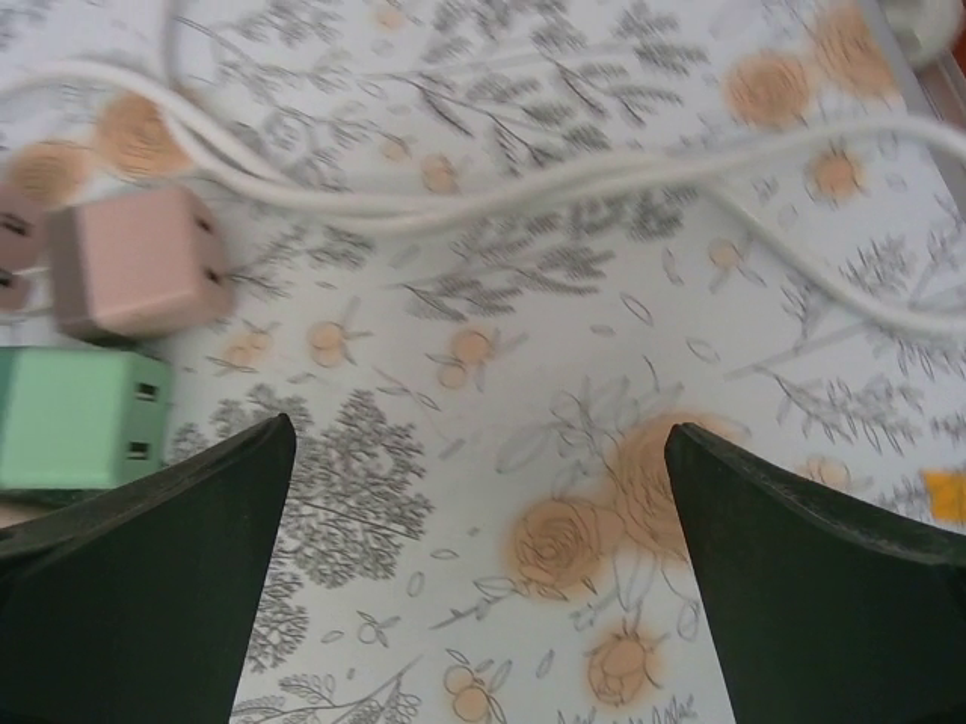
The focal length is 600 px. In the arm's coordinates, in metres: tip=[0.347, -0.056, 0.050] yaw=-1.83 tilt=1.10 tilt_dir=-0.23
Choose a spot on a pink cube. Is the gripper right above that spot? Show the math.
Pink cube: at (138, 264)
Where the gripper would land: (487, 449)
Offset right in the image ≈ -0.102 m
Offset up in the image ≈ 0.052 m
Image right, in the arm's axes = (cos(yaw), sin(yaw)) = (cos(-1.83), sin(-1.83)) = (-0.256, -0.967)
Image up, in the arm's axes = (-sin(yaw), cos(yaw)) = (0.967, -0.256)
Move = offset right × image right + offset up × image up = -0.102 × (-0.256, -0.967) + 0.052 × (0.967, -0.256) = (0.076, 0.085) m
Target = tip + move = (0.347, -0.056) + (0.076, 0.085) = (0.423, 0.029) m
Length of the move = √(0.076² + 0.085²) = 0.114 m
Lined up (within 0.02 m)? 0.114 ≥ 0.02, so no
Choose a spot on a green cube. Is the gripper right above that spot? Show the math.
Green cube: at (76, 415)
Where the gripper would land: (487, 449)
Offset right in the image ≈ -0.115 m
Offset up in the image ≈ 0.007 m
Image right, in the arm's axes = (cos(yaw), sin(yaw)) = (cos(-1.83), sin(-1.83)) = (-0.256, -0.967)
Image up, in the arm's axes = (-sin(yaw), cos(yaw)) = (0.967, -0.256)
Move = offset right × image right + offset up × image up = -0.115 × (-0.256, -0.967) + 0.007 × (0.967, -0.256) = (0.036, 0.109) m
Target = tip + move = (0.347, -0.056) + (0.036, 0.109) = (0.383, 0.053) m
Length of the move = √(0.036² + 0.109²) = 0.115 m
Lined up (within 0.02 m)? 0.115 ≥ 0.02, so no
